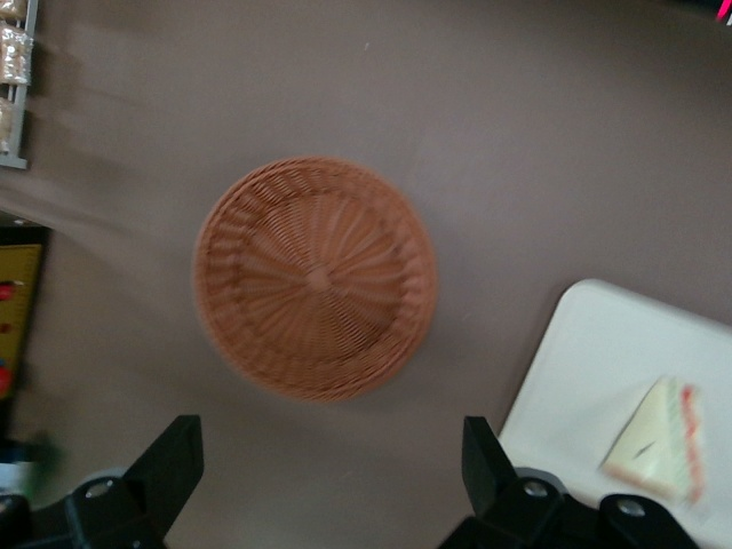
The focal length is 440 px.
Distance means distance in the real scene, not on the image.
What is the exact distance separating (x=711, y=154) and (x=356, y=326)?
46.8 centimetres

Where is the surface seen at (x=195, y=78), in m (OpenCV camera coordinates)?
(-0.223, -0.258, 0.564)

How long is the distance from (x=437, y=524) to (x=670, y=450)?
0.31 metres

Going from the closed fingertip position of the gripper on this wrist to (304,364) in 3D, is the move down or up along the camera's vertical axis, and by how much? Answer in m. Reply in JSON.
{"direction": "down", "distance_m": 0.056}

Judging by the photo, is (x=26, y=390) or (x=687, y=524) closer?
(x=687, y=524)

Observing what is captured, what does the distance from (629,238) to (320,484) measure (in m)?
0.52

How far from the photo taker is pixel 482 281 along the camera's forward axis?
559 millimetres

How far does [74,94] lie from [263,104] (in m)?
0.26

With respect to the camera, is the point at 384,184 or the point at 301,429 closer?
the point at 384,184

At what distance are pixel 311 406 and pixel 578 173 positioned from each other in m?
0.45

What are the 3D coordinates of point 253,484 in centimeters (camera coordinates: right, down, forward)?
(-16.4, 28.8, 62.3)

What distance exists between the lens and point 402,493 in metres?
0.60

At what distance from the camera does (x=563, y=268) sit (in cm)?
54.7

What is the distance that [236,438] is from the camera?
618 millimetres

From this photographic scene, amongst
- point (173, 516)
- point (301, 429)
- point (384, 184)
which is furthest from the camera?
point (301, 429)

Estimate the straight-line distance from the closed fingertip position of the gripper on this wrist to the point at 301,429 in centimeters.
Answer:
47.5

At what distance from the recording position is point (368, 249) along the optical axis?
556 mm

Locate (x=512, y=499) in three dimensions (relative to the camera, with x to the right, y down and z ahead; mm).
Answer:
(33, 50, 101)

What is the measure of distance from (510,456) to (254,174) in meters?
0.48

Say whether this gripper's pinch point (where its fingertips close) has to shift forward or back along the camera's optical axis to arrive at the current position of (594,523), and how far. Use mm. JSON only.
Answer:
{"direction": "back", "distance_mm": 66}

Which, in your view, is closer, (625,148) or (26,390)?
(625,148)

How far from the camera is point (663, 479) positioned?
555 mm

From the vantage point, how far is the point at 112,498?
102 mm

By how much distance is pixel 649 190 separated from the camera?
1.729ft

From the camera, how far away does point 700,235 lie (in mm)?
527

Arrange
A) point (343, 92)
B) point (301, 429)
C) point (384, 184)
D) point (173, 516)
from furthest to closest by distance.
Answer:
point (301, 429)
point (343, 92)
point (384, 184)
point (173, 516)

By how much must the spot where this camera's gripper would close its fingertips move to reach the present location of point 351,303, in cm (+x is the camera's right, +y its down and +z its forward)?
(-1.0, -2.3, 40.2)
